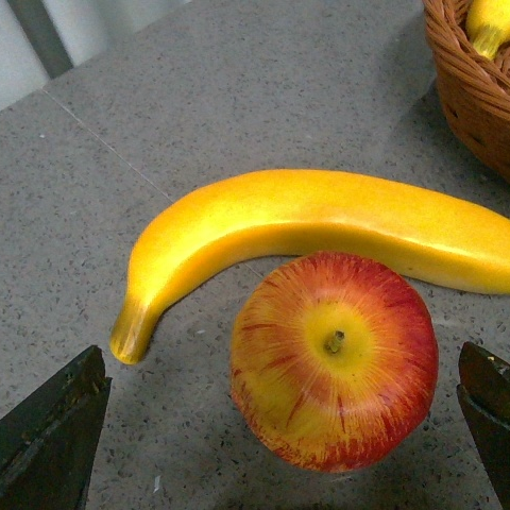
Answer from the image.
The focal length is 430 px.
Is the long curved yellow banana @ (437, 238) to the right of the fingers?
yes
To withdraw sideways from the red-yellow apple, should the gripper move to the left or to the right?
left
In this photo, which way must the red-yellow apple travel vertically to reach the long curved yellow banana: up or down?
up
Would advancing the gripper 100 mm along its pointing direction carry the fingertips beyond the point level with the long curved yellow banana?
yes
